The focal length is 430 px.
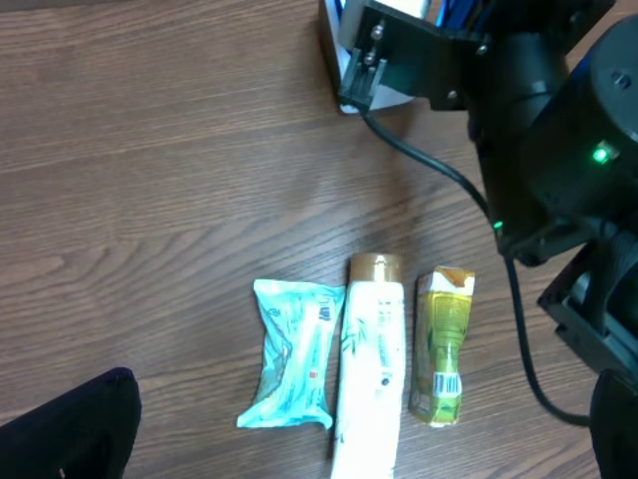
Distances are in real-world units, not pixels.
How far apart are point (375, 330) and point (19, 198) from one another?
0.348 m

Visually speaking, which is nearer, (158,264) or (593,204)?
(593,204)

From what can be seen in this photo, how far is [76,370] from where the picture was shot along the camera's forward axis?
394 millimetres

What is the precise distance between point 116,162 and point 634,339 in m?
0.438

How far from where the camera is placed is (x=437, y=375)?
13.84 inches

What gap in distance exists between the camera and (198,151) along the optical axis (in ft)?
1.445

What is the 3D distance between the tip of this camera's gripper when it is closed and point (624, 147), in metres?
0.124

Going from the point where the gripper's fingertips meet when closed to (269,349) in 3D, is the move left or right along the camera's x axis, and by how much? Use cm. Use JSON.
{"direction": "left", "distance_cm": 5.3}

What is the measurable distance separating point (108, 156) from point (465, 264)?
1.209 ft

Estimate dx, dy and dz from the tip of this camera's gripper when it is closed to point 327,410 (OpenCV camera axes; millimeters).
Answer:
(0, 117, 285)

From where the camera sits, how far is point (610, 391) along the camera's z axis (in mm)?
79

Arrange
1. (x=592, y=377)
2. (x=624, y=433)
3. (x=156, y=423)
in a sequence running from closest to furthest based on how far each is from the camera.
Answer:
1. (x=624, y=433)
2. (x=156, y=423)
3. (x=592, y=377)

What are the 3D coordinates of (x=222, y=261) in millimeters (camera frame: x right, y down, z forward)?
(-90, 21, 419)

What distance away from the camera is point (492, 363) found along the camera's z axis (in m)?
0.413

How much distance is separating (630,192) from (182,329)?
363 millimetres

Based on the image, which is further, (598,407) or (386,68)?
(386,68)

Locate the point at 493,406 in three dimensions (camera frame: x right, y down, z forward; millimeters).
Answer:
(171, 163, 405)

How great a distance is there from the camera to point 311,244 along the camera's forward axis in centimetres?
42.8

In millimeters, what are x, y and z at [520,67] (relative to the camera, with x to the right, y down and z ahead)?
(106, -91, 218)

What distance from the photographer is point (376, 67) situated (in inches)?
9.82

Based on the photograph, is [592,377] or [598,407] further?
[592,377]

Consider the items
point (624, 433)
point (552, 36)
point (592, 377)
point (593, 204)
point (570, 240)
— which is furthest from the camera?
point (592, 377)

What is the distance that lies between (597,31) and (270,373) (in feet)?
1.799

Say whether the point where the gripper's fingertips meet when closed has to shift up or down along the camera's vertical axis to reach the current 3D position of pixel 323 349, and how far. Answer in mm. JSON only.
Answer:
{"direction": "down", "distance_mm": 62}

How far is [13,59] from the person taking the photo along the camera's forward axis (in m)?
0.450

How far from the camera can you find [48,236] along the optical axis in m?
0.416

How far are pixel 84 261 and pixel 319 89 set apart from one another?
0.932 ft
